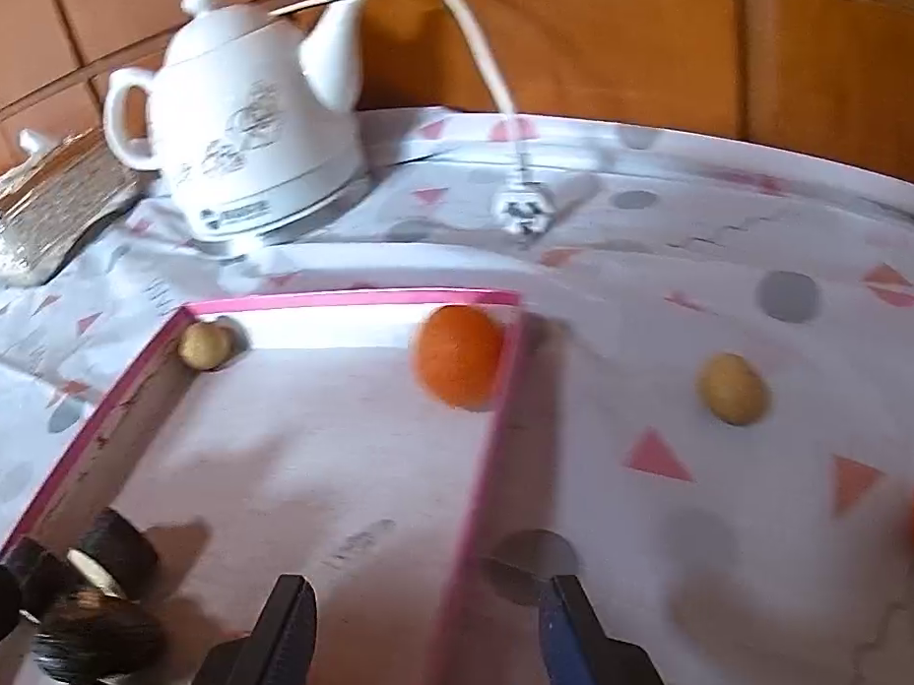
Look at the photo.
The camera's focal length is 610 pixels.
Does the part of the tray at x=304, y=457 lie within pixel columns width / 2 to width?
no
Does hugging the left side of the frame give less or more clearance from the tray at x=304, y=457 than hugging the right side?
less
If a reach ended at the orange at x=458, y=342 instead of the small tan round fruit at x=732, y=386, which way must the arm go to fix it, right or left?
right
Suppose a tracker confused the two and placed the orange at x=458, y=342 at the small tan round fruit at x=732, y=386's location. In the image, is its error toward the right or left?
right
